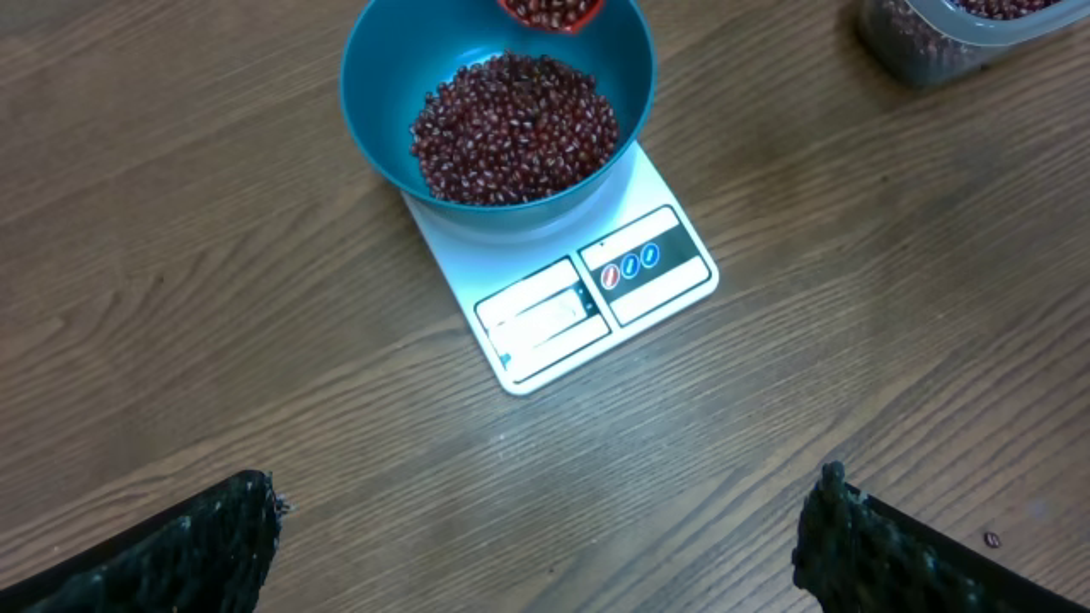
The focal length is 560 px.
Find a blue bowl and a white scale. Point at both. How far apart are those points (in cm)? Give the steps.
Blue bowl: pixel (418, 40), depth ~ 33.6 cm
White scale: pixel (566, 283), depth ~ 34.4 cm
Offset across the image ~ 17.4 cm
Depth offset = 34.4 - 33.6 = 0.8 cm
Total distance = sqrt(offset across the image**2 + depth offset**2) = sqrt(17.4**2 + 0.8**2) = 17.4 cm
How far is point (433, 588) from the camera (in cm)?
31.7
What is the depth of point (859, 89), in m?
0.399
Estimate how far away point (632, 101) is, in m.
0.315
